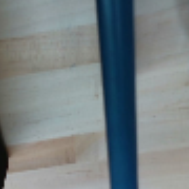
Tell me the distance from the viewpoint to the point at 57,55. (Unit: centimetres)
30.0 centimetres
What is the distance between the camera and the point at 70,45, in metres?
0.295 metres
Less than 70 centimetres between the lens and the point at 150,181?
Yes
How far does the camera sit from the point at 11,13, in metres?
0.278 metres
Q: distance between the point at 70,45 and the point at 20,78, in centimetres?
6.9 centimetres
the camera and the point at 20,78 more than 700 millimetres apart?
No
